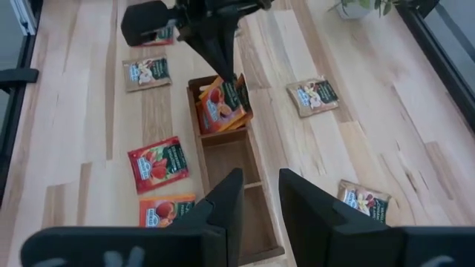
Does the red packet near column 157, row 160 lie left or right of the jaws?
The answer is left.
How far is the wooden tray near column 226, row 147 laterally from where the fingertips are?
2.8 cm to the left, approximately.
How far should I advance the hand so its fingertips are level with the red packet near column 157, row 160?
22.0 cm along the approach axis.
